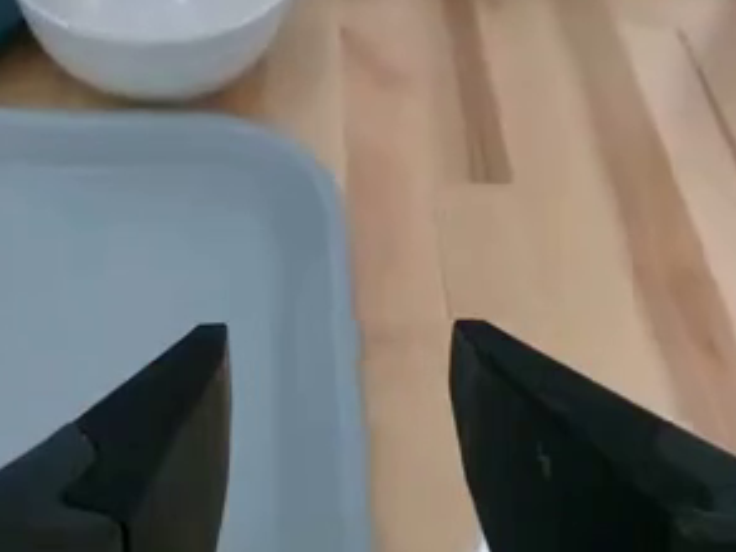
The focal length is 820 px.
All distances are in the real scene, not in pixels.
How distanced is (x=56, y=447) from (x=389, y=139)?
0.391 m

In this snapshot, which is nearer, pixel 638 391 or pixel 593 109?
pixel 638 391

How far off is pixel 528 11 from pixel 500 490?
491 millimetres

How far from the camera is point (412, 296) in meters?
0.389

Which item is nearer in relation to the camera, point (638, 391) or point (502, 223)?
point (638, 391)

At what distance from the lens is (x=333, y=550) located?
0.296 meters

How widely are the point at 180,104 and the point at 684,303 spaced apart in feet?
0.902

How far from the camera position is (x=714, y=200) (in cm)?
45.3

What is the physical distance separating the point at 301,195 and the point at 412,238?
6.1cm

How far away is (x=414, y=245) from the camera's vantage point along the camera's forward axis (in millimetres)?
406

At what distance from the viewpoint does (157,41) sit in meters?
0.361

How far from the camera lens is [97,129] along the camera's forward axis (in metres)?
0.390

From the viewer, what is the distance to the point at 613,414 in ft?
0.268

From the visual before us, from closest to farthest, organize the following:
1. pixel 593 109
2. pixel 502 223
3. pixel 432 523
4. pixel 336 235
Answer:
1. pixel 432 523
2. pixel 336 235
3. pixel 502 223
4. pixel 593 109

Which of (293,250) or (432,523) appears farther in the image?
(293,250)

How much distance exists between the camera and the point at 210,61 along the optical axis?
38.4 centimetres

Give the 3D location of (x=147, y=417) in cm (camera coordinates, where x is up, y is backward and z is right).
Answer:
(-1.3, -7.5, -2.1)

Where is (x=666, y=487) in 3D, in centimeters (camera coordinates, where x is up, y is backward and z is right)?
(-1.6, -6.8, 2.3)

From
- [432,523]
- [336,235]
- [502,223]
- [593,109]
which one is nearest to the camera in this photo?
[432,523]

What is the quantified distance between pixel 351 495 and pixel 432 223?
16.0 centimetres

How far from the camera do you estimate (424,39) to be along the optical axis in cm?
50.3

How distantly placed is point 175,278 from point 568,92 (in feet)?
0.861

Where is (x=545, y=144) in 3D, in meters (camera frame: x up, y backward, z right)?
(0.073, -0.461, 0.097)
